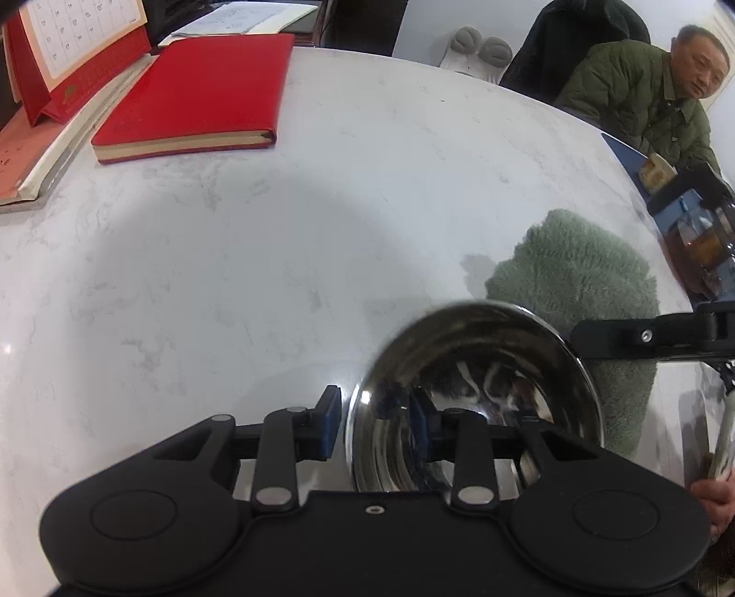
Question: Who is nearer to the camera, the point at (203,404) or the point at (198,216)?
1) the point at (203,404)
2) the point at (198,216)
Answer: 1

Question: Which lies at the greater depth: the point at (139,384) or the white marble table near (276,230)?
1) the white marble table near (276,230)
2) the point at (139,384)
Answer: 1

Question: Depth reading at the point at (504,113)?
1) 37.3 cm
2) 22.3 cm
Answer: 1

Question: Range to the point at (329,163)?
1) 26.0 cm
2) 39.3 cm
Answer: 1

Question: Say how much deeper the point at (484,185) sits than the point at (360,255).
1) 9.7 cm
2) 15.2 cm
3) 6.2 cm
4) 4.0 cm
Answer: 3

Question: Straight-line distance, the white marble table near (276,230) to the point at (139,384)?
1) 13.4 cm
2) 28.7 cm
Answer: 1

